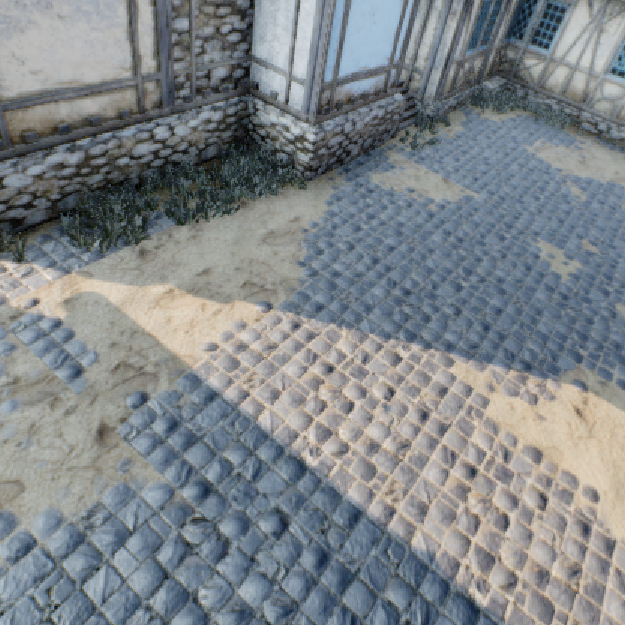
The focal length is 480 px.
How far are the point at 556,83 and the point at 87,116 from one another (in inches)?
522

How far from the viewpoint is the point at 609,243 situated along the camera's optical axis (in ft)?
30.1

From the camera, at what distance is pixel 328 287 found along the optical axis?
708 cm

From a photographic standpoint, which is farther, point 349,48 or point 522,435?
point 349,48

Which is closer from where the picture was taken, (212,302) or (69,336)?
(69,336)

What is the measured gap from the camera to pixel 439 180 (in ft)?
32.5

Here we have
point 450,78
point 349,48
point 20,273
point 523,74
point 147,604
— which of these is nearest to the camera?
point 147,604

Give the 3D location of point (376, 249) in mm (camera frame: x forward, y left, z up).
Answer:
(7887, -1100, 1078)

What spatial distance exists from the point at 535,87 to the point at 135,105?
12.3 m

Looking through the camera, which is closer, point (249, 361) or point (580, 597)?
point (580, 597)

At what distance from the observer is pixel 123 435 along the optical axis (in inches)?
202

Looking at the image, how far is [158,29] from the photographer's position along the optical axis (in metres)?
6.90

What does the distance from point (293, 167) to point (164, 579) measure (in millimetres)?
6991

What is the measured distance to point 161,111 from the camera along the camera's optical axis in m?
7.74

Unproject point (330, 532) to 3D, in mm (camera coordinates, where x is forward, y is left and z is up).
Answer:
(4719, -193, -2064)

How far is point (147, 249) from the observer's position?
708 centimetres

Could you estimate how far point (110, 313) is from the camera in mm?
6175

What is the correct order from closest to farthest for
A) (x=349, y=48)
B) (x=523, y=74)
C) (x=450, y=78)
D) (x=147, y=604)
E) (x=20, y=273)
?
(x=147, y=604) < (x=20, y=273) < (x=349, y=48) < (x=450, y=78) < (x=523, y=74)

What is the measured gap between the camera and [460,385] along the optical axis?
615 centimetres

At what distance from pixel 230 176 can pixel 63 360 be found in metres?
4.02

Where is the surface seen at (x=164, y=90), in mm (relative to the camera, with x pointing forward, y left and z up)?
(7567, 2332, 3551)

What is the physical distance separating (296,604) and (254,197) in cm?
613

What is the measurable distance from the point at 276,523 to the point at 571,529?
3.09 metres
